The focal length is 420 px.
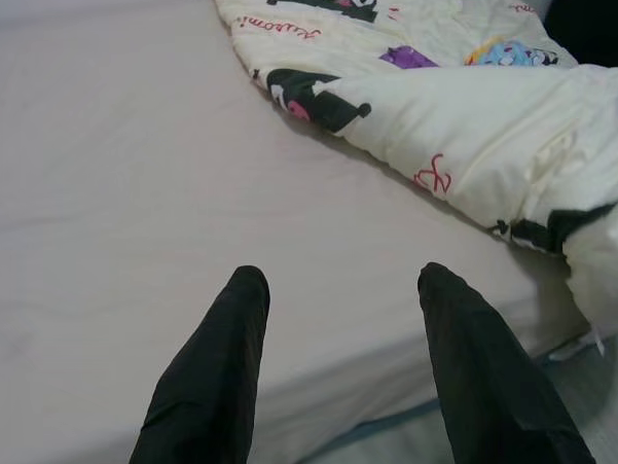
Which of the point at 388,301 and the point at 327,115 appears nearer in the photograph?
the point at 388,301

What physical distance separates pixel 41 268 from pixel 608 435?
0.979 metres

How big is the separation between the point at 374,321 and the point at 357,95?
0.267 meters

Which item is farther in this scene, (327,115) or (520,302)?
(327,115)

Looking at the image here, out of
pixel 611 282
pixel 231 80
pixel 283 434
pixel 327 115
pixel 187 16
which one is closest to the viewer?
pixel 611 282

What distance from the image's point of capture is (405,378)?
0.452 m

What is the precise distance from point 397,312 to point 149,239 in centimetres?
28.8

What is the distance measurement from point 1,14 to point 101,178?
0.551m

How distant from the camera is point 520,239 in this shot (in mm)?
456

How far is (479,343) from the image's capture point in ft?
0.238

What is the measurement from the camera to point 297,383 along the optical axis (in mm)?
400

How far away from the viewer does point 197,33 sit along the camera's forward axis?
77.6cm

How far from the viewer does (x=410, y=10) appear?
30.51 inches

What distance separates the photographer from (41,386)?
38.2 cm

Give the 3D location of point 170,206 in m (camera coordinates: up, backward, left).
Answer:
(0.031, -0.513, 0.169)

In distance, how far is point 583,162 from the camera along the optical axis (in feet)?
1.297

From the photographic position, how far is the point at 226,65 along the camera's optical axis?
706mm

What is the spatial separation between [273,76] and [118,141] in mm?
235

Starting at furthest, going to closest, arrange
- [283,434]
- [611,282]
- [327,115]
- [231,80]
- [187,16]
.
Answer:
[187,16] → [231,80] → [327,115] → [283,434] → [611,282]

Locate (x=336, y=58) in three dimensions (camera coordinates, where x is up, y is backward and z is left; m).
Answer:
(0.267, -0.647, -0.043)

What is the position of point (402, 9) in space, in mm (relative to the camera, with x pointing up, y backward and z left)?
(410, -775, -173)

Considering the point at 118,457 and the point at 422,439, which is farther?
the point at 422,439

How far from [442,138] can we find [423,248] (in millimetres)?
125
